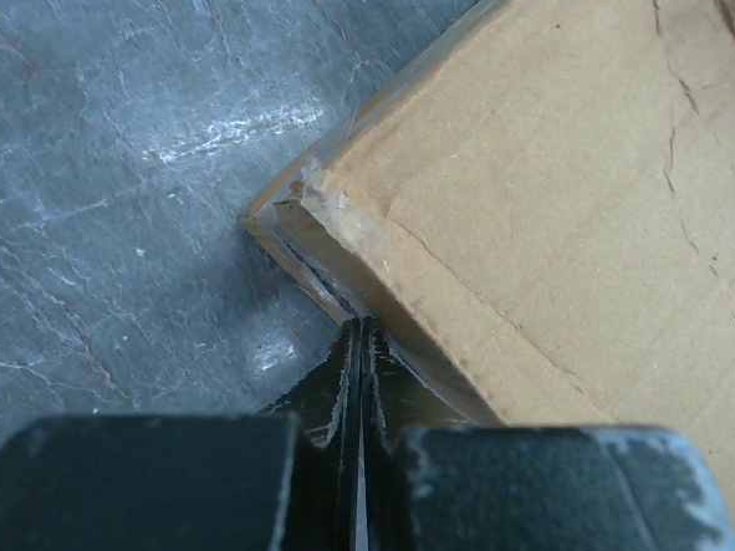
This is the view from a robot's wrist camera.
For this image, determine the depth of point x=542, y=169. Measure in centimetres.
About 13 centimetres
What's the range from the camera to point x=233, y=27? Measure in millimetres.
About 206 millimetres
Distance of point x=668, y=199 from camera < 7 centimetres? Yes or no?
No
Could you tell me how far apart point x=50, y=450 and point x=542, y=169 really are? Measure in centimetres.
About 13 centimetres
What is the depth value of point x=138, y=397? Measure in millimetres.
About 191 millimetres
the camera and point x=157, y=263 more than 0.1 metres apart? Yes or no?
Yes
